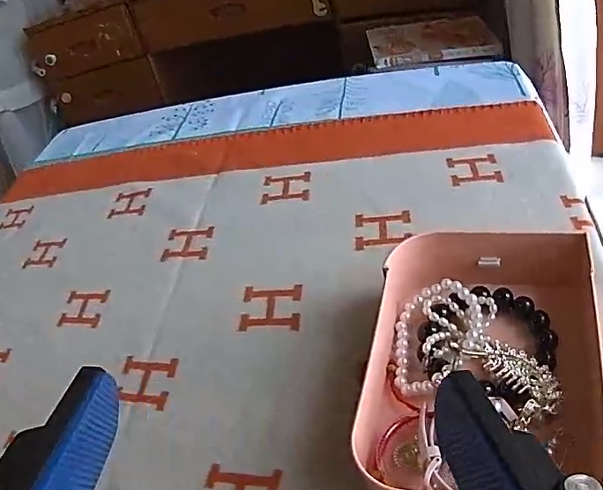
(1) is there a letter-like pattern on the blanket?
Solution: yes, the blanket has a repeating h pattern on it.
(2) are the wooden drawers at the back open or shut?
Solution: the wooden drawers look shut.
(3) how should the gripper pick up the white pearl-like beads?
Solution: pinch them gently and lift slowly, since they're lying against other jewelry and could snag.
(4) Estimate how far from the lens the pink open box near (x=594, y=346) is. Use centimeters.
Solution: roughly 26.4cm
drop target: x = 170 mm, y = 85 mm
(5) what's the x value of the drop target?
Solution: 170 mm
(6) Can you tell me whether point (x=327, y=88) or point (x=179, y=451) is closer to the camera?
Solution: point (x=179, y=451)
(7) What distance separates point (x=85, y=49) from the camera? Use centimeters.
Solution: roughly 131.8cm
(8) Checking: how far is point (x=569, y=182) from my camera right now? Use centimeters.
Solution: roughly 42.4cm
